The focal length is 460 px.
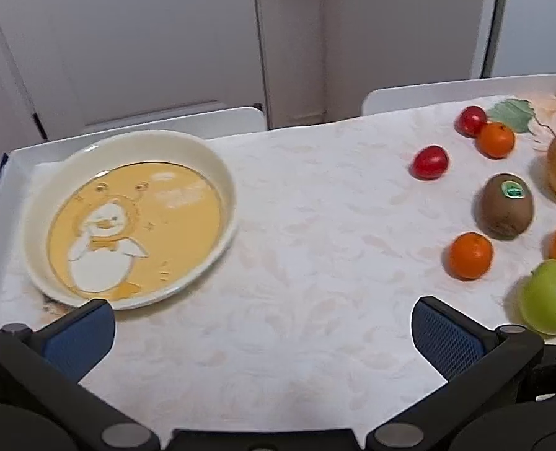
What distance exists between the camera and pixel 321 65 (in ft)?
4.621

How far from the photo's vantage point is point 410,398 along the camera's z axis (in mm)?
291

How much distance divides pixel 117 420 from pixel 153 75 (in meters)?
1.401

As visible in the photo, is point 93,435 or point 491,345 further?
point 491,345

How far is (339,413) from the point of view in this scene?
0.289 m

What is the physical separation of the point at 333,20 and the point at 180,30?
43.8cm

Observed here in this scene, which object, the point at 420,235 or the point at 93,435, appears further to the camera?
the point at 420,235

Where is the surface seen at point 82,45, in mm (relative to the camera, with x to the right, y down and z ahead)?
(-574, -524, 1202)

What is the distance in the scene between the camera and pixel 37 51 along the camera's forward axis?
1174 mm

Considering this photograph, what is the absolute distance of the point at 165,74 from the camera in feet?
4.371

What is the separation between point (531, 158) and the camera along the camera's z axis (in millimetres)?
434

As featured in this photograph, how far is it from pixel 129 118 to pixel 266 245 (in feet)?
3.942

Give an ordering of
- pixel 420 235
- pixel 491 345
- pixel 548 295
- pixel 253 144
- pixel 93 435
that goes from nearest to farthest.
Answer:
pixel 93 435, pixel 491 345, pixel 548 295, pixel 420 235, pixel 253 144

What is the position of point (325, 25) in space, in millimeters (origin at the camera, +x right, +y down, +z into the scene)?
(143, -584, 1267)

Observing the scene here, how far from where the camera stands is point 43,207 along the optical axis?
394mm

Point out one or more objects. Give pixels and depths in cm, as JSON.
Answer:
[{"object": "worktop", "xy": [319, 265], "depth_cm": 36.8}, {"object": "cream plate", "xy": [207, 166], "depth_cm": 42.3}]

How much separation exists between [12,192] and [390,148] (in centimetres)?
38.5

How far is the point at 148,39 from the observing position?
4.047 feet
